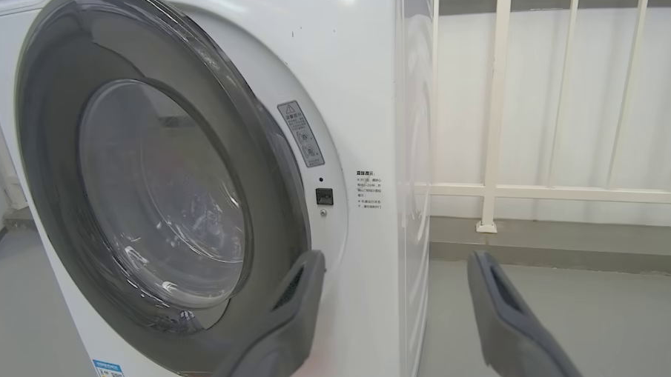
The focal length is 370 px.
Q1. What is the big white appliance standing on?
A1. A smooth grey floor

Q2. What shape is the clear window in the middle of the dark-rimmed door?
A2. Round

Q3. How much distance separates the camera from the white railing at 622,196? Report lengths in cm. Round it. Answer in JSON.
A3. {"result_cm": 113}

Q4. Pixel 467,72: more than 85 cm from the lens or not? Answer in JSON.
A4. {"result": true}

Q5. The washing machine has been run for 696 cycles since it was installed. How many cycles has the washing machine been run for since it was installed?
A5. The washing machine has been run for 696 cycles since it was installed.

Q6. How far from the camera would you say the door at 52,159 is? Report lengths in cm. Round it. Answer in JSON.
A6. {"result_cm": 56}

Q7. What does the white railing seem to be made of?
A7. Painted metal

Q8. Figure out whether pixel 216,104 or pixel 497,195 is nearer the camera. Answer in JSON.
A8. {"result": "pixel 216,104"}

